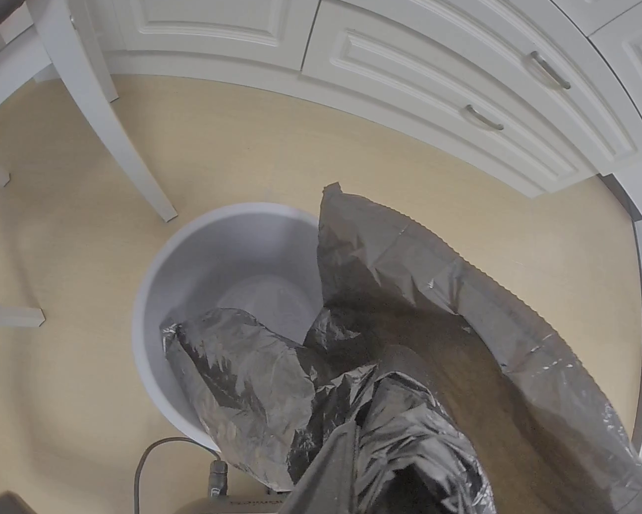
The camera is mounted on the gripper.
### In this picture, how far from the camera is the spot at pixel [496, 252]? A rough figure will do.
0.61 m

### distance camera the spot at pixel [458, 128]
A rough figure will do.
0.54 m

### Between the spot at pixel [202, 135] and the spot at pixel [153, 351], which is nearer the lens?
the spot at pixel [153, 351]

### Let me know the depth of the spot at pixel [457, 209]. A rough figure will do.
0.61 m

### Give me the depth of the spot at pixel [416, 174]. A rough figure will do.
0.60 m

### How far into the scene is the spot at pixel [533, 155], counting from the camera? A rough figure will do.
0.52 m

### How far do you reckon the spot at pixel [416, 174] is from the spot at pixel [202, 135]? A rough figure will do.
0.49 m

